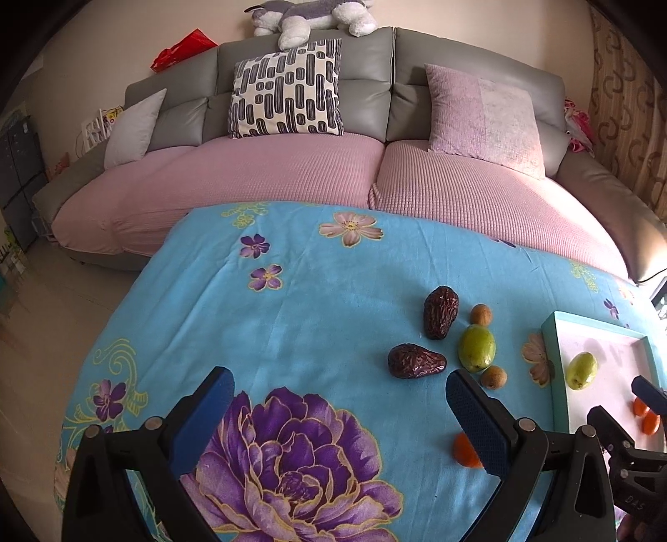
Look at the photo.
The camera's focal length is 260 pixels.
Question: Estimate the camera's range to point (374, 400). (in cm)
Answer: 20.6 cm

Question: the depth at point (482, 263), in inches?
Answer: 12.4 in

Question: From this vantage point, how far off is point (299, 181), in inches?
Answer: 18.8 in

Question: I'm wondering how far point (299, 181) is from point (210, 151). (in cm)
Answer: 41.2 cm

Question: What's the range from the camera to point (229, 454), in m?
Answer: 0.166 m

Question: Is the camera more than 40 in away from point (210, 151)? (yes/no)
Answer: no

